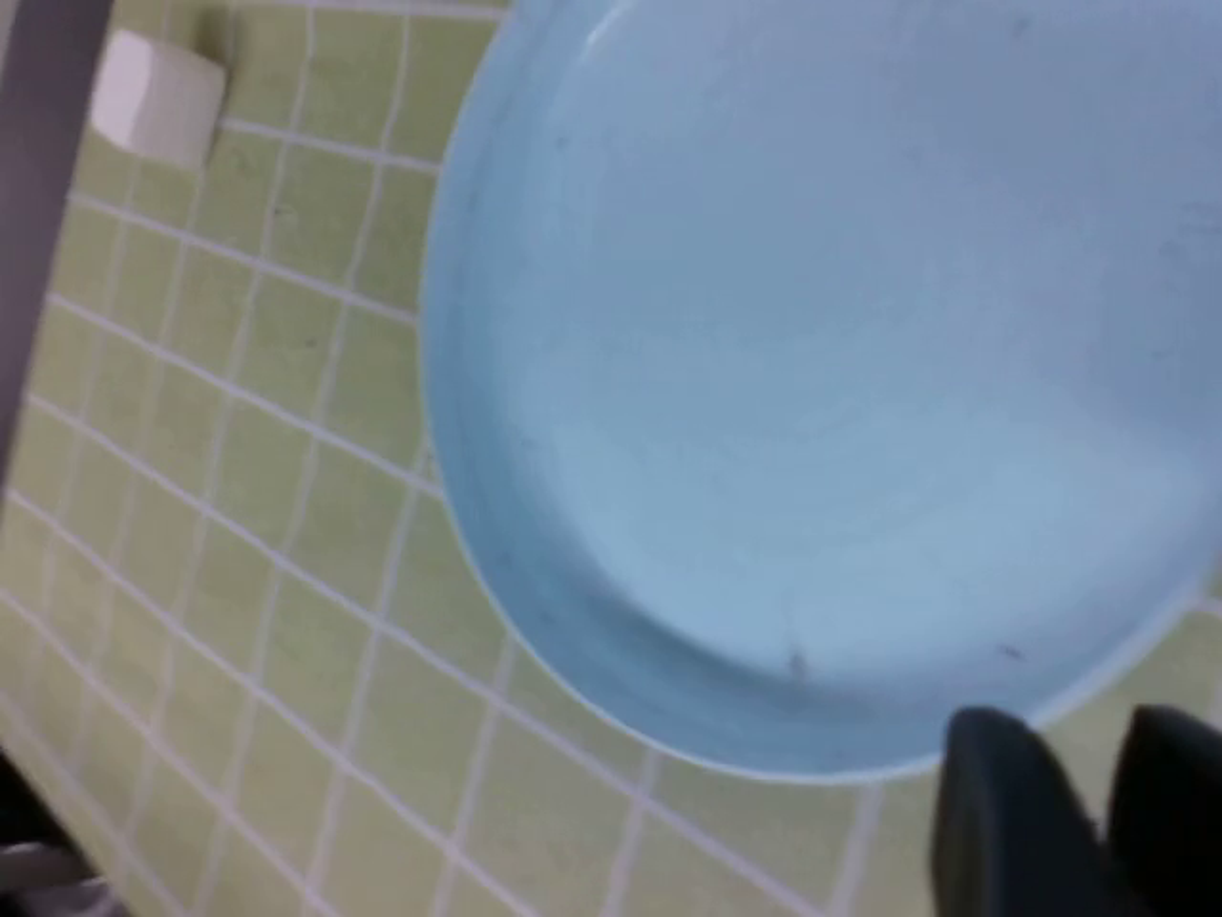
- Check whether the white cube at pixel (159,94) measures more than 93 mm from side to side. Reply YES or NO.
- NO
- How far away does the light blue plate at pixel (825,300) sit from the point where this was shot? No need to be exact.
- 224 mm
